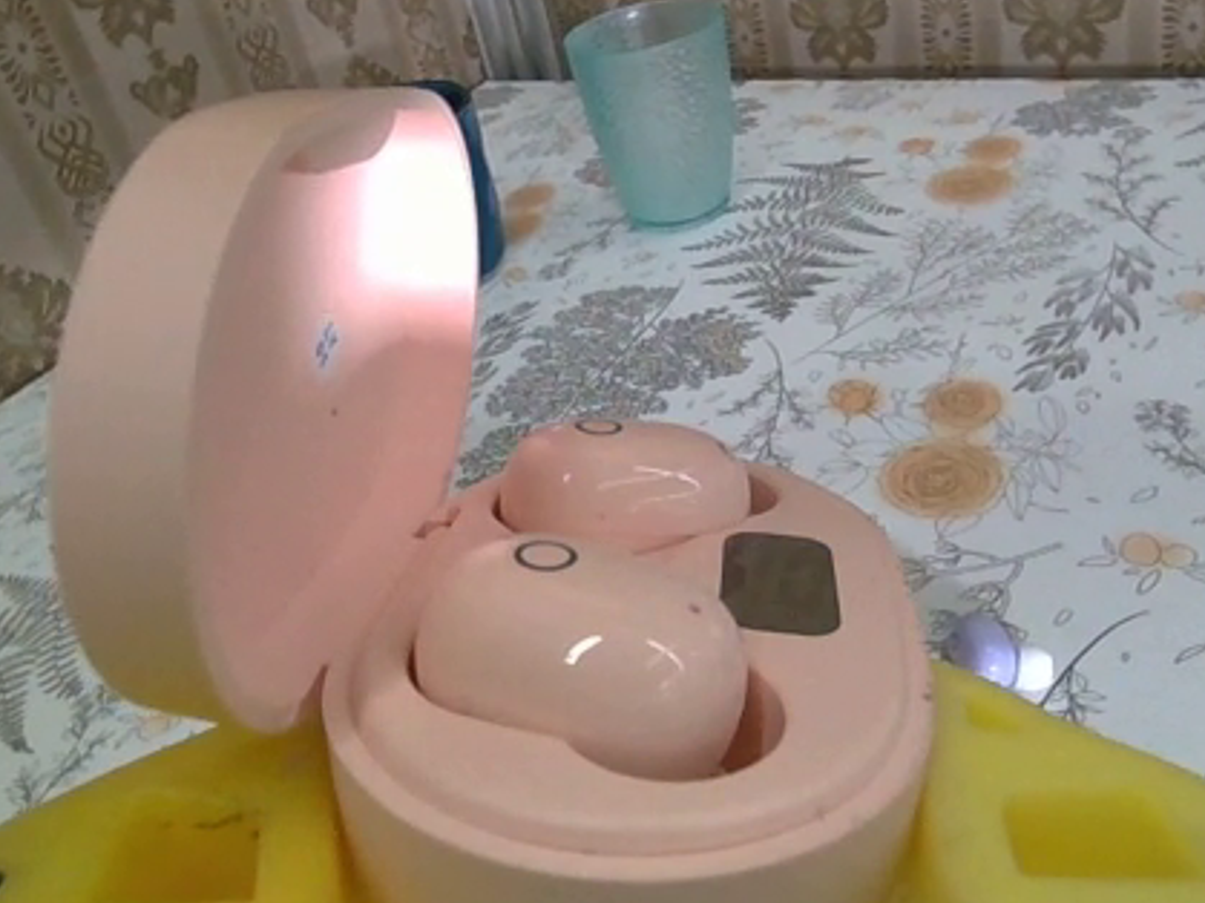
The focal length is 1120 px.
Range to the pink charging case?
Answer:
approximately 71 millimetres
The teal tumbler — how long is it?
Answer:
approximately 112 millimetres
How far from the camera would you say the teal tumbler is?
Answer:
approximately 507 millimetres
